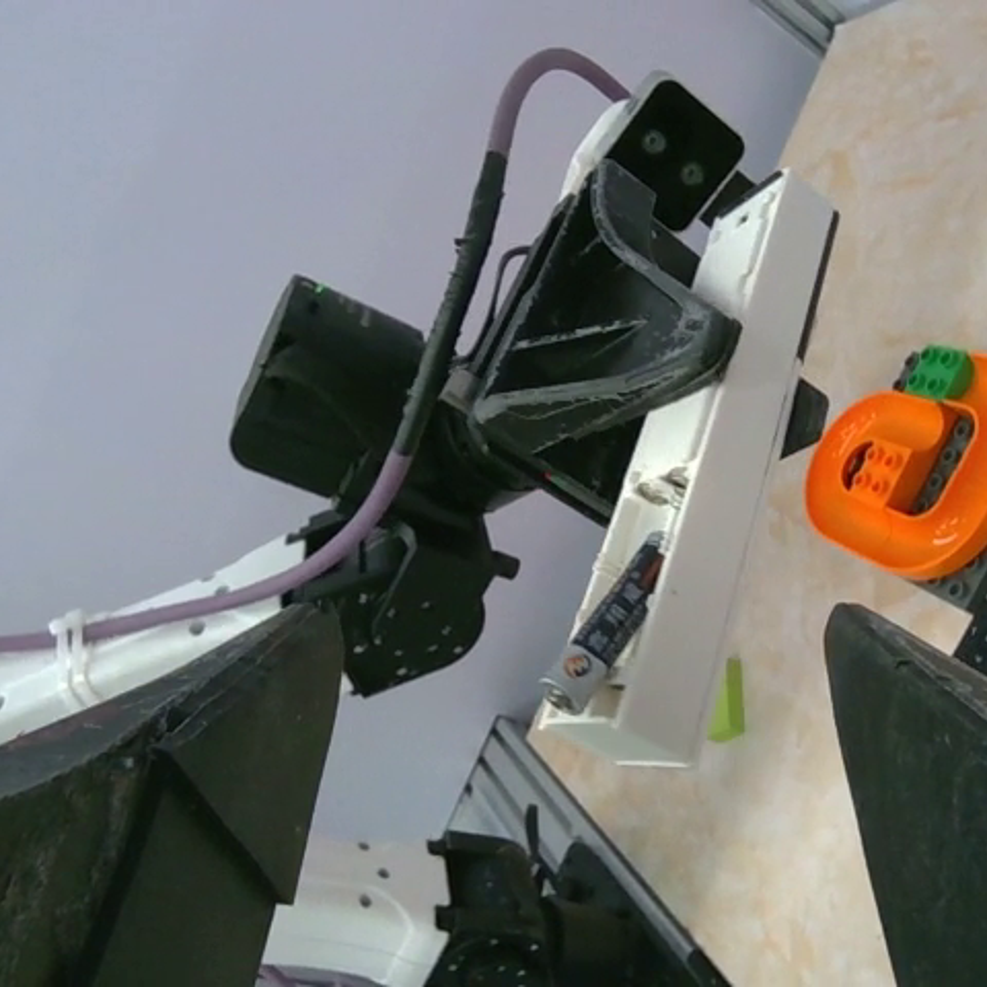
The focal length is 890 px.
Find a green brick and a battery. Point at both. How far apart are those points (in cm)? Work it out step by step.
Green brick: pixel (942, 375), depth ≈ 49.2 cm
Battery: pixel (572, 679), depth ≈ 17.0 cm
Difference across the image ≈ 22.0 cm
Depth difference = 49.2 - 17.0 = 32.2 cm
Distance = √(difference across the image² + depth difference²) = √(22.0² + 32.2²) = 39.0 cm
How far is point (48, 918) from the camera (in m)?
0.070
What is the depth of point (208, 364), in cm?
68.9
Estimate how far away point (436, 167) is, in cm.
73.2
